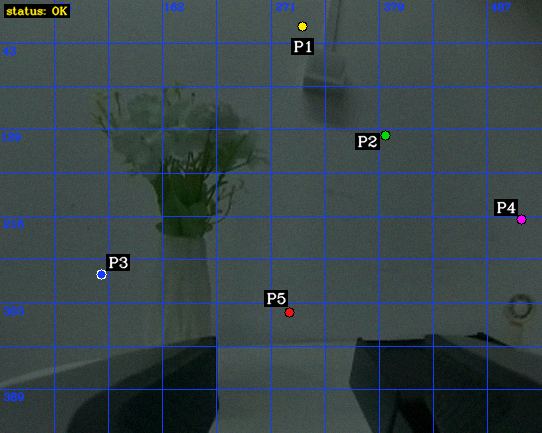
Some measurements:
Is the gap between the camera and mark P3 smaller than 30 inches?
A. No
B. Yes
B. Yes
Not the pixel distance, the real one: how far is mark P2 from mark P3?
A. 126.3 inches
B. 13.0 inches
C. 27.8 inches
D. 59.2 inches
C. 27.8 inches
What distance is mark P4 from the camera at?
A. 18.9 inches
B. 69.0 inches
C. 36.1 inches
A. 18.9 inches
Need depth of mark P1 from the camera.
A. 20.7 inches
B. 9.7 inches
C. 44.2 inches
A. 20.7 inches
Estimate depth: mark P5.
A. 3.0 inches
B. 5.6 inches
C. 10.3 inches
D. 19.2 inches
D. 19.2 inches
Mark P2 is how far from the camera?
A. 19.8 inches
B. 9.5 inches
A. 19.8 inches
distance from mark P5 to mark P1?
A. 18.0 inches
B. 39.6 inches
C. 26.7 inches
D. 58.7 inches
C. 26.7 inches
